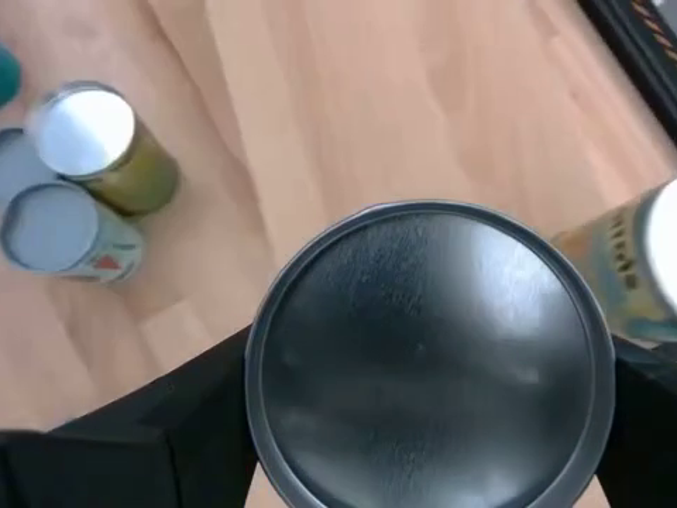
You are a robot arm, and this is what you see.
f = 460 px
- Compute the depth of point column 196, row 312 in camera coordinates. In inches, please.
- Roughly 15.3in
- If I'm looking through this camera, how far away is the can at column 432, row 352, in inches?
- Roughly 3.2in
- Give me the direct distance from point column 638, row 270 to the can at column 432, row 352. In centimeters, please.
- Roughly 12.3cm
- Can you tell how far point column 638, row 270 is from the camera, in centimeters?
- Roughly 15.9cm
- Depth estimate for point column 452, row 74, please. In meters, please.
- Roughly 0.272m
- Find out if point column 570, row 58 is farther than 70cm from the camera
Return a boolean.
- False
